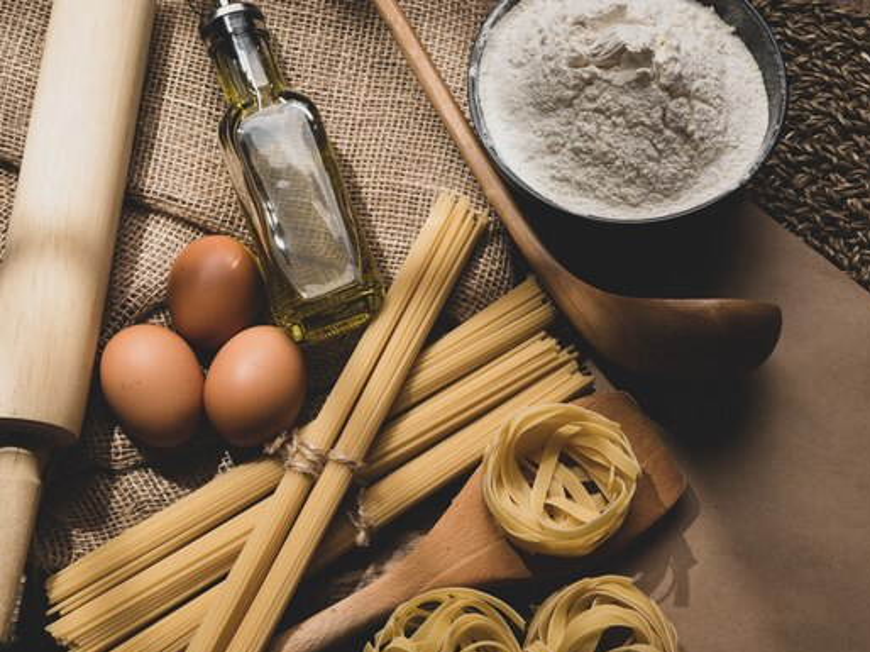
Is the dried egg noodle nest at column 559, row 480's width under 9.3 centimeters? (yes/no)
Yes.
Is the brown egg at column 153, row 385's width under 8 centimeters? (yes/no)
Yes.
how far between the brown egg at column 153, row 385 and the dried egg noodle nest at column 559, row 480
About 18.0 centimeters.
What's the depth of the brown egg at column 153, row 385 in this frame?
About 65.4 centimeters.
